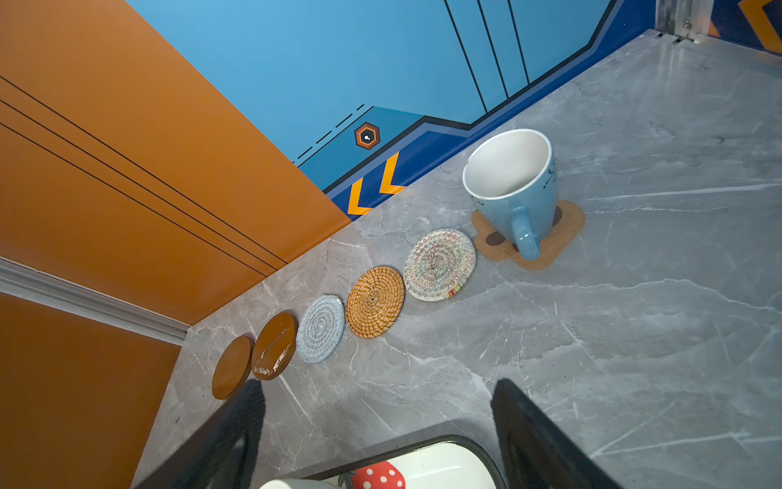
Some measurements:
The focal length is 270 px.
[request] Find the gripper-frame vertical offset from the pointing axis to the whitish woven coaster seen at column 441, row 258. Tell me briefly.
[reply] You'd move 11.0 centimetres down.
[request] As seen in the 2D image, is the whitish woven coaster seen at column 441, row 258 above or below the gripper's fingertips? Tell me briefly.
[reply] The whitish woven coaster seen at column 441, row 258 appears above the gripper's fingertips in the 2D image.
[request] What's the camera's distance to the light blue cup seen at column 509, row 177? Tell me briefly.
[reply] The depth is 30.4 centimetres.
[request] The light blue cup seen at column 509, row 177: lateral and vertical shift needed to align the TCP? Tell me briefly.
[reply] Roughly 14.5 centimetres to the right and 0.6 centimetres up.
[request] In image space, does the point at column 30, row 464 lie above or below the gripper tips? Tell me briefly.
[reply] The point at column 30, row 464 appears below the gripper tips in the shot.
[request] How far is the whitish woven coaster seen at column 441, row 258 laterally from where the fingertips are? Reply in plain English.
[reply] Roughly 8.7 centimetres to the right for the whitish woven coaster seen at column 441, row 258.
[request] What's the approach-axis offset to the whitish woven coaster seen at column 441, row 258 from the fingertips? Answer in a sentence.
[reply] The whitish woven coaster seen at column 441, row 258 is 26.6 centimetres ahead.
